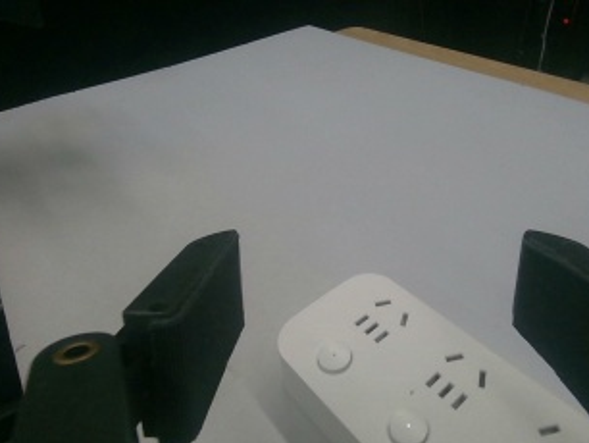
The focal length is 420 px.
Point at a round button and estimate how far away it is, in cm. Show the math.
Location: (409, 428)
Edge pixels: (389, 421), (427, 440)
Apparent size = √((427 − 389)² + (440 − 421)²) = 42 px
Real size ≈ 1.5 cm
Distance = focal length × real size / apparent size = 420 × 1.5 / 42 = 15.0 cm
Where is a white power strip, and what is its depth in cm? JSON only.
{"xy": [405, 390], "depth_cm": 16.6}
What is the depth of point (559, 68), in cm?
194.9
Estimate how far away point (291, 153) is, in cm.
38.2
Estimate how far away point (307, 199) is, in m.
0.326
